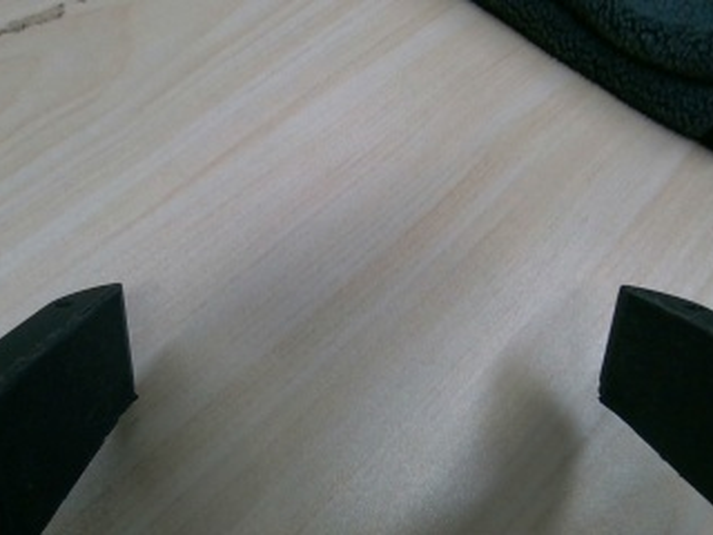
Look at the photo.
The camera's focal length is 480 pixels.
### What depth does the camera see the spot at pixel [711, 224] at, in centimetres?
13.2 centimetres

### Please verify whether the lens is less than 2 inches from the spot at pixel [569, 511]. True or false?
false

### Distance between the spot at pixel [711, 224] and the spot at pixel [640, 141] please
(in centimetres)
2.9 centimetres

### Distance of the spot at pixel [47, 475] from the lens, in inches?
2.4 inches

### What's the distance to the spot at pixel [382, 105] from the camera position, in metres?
0.136 metres

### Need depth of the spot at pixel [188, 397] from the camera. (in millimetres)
96 millimetres

